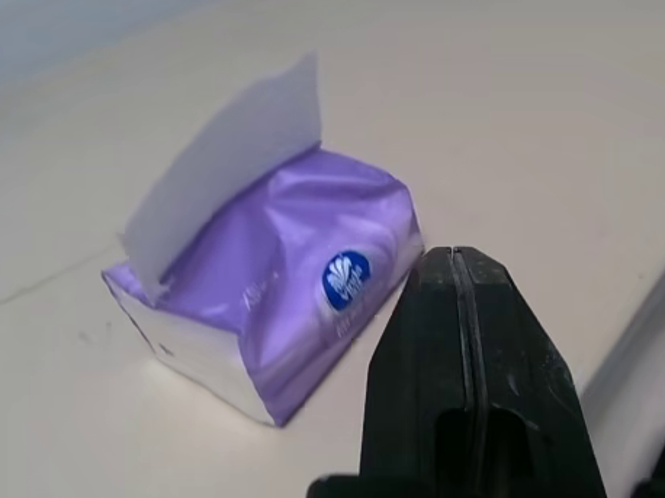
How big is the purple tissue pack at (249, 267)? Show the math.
True span ~ 12.4 cm
Edges: (170, 365), (341, 156)
Apparent span = sqrt((341 - 170)**2 + (365 - 156)**2) = 270 px
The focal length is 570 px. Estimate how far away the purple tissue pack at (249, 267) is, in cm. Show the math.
Distance from the camera = focal length * true span / apparent span = 570 * 12.4 / 270 = 26.2 cm
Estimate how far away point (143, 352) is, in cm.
28.8
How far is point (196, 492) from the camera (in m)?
0.217
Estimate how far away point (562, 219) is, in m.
0.296
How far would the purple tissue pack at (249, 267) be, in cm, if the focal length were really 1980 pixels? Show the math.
Distance from the camera = focal length * true span / apparent span = 1980 * 12.4 / 270 = 90.9 cm
